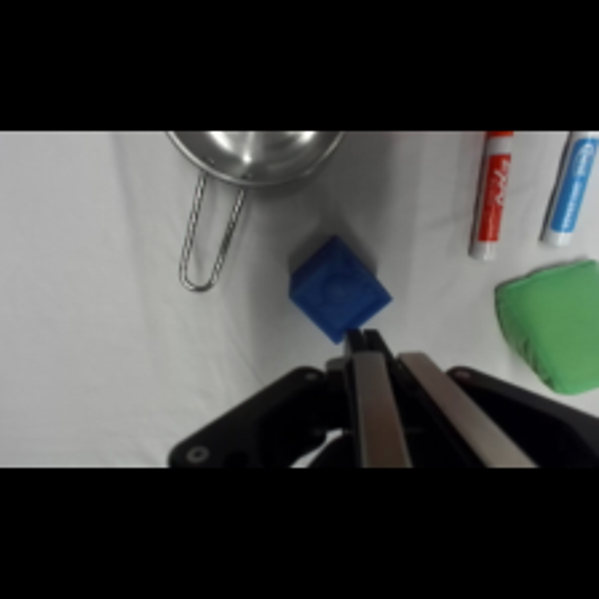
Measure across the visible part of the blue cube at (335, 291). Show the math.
Real span ≈ 5.8 cm
Edge pixels: (308, 317), (365, 264)
Span in pixels = sqrt((365 - 308)^2 + (317 - 264)^2) = 78 px
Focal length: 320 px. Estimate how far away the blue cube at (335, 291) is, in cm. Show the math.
Distance = focal length * real span / span in pixels = 320 * 5.8 / 78 = 23.8 cm
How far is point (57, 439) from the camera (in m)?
0.342
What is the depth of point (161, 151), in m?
0.255
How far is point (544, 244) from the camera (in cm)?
28.4
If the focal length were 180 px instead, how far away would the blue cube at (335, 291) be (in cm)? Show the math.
Distance = focal length * real span / span in pixels = 180 * 5.8 / 78 = 13.4 cm
